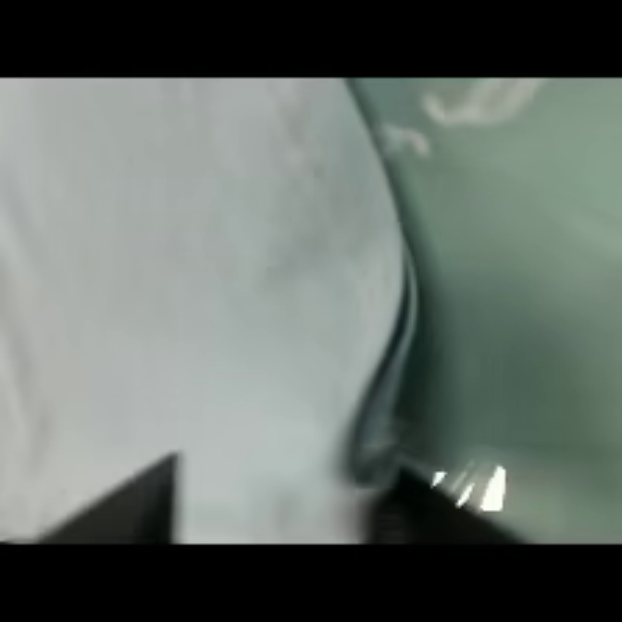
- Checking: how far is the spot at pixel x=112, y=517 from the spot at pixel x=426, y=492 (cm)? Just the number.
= 7.6
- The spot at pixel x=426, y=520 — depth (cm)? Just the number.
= 14.6
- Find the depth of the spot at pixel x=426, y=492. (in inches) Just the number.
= 6.3
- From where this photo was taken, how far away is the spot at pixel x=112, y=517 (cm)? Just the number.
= 14.3
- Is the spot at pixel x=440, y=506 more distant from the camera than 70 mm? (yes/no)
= yes
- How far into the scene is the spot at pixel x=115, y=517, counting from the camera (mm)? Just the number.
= 143
